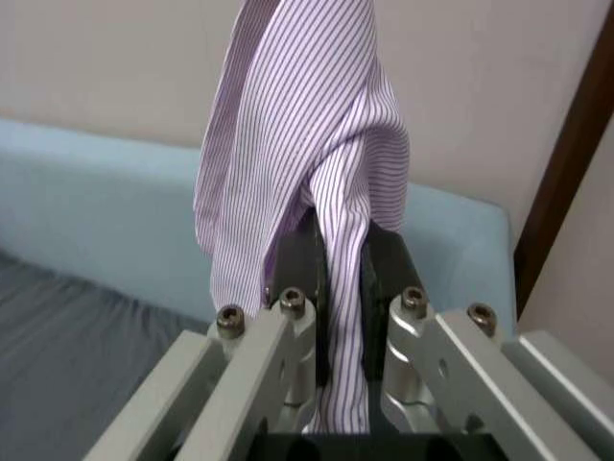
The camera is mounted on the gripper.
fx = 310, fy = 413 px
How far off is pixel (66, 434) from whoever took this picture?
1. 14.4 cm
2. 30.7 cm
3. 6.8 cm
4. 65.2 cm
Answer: 4
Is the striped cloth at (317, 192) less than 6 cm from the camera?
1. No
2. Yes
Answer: 1
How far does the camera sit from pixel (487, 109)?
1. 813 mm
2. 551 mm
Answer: 2
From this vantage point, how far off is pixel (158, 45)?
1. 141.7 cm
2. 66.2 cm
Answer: 2
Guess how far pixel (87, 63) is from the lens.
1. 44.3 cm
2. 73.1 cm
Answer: 2
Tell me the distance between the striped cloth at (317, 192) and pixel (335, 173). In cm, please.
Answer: 1.0 cm
